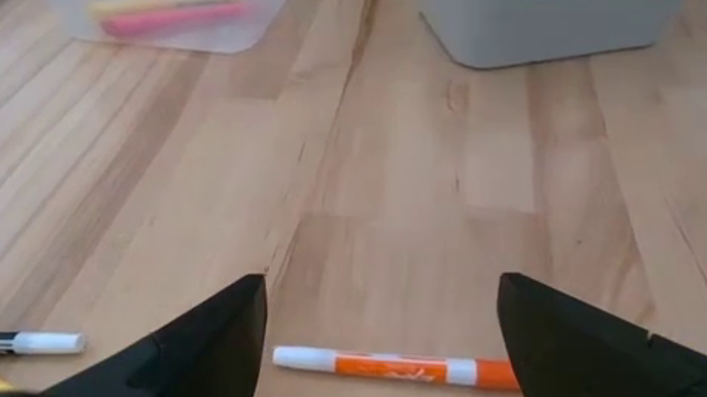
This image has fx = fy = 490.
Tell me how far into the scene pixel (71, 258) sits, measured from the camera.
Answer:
That's 26.4 centimeters.
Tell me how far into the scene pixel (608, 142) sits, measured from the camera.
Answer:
That's 32.4 centimeters.
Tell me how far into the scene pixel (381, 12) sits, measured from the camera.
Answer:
That's 45.2 centimeters.
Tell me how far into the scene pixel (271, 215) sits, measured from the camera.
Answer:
That's 28.4 centimeters.
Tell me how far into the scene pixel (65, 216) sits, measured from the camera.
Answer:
That's 28.6 centimeters.
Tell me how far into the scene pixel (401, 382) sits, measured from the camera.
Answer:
That's 21.4 centimeters.
